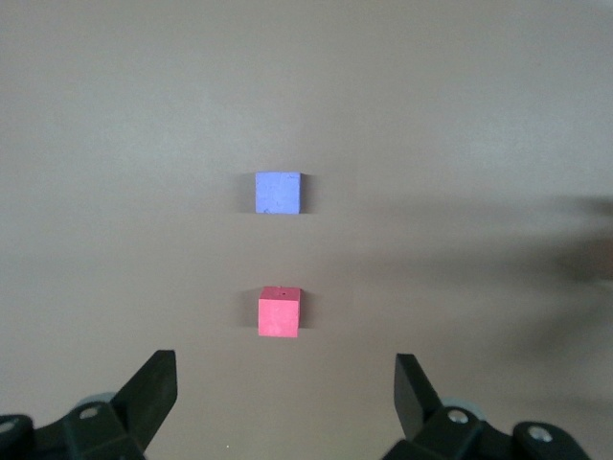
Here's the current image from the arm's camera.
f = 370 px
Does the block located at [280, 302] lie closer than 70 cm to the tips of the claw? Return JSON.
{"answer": true}
